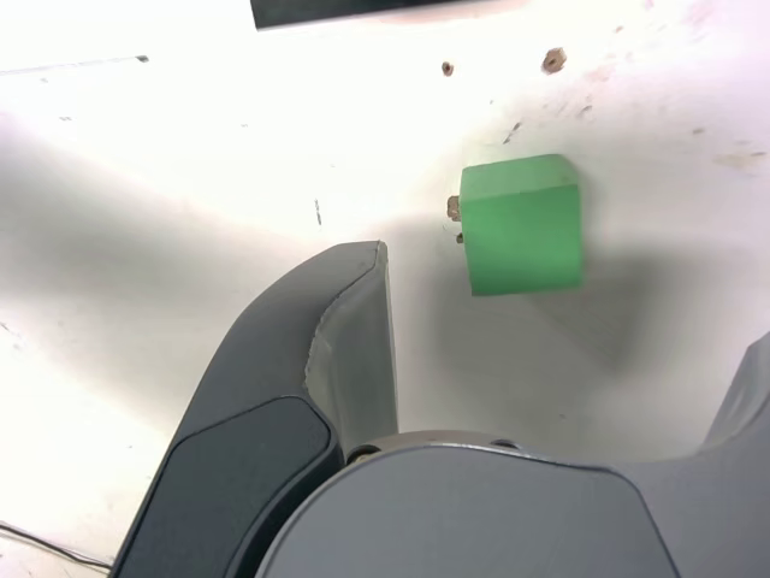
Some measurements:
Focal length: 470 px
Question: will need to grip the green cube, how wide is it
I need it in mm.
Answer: 39

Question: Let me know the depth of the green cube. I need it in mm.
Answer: 159

